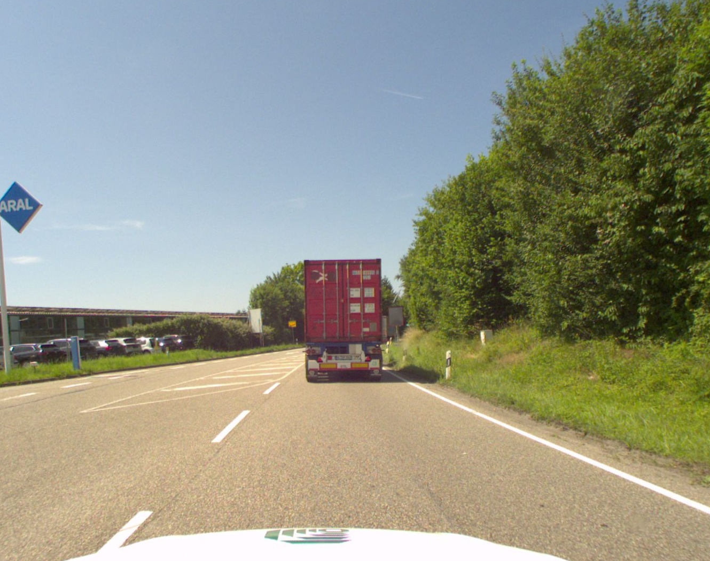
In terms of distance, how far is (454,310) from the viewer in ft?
87.4

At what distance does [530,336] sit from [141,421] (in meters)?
14.5

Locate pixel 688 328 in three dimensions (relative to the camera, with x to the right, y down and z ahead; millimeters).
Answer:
(7170, 1107, 12121)

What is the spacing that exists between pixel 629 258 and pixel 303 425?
358 inches

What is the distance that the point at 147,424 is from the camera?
28.2 ft

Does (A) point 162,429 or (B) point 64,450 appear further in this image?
(A) point 162,429

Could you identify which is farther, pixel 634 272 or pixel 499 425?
pixel 634 272

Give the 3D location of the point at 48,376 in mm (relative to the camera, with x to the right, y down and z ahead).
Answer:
(-12206, 3728, 19109)

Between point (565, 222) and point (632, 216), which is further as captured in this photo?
point (565, 222)

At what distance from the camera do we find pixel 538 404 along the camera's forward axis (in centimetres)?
973

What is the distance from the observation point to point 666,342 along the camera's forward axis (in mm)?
12718

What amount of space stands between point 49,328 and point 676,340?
51.2 metres

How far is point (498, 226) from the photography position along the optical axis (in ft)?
68.9

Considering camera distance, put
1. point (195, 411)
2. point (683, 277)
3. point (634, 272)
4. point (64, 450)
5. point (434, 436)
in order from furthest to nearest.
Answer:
point (634, 272)
point (683, 277)
point (195, 411)
point (434, 436)
point (64, 450)

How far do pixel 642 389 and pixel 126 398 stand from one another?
11588 mm

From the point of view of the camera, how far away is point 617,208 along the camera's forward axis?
12487 millimetres

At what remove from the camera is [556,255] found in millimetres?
15487

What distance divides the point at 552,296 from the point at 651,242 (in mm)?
3520

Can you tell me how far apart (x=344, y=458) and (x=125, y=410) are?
6.22 meters

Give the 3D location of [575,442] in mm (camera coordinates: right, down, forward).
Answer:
(3055, 2269, 7482)

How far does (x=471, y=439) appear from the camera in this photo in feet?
24.4

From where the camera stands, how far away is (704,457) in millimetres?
5974

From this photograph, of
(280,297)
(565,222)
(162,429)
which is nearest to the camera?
(162,429)
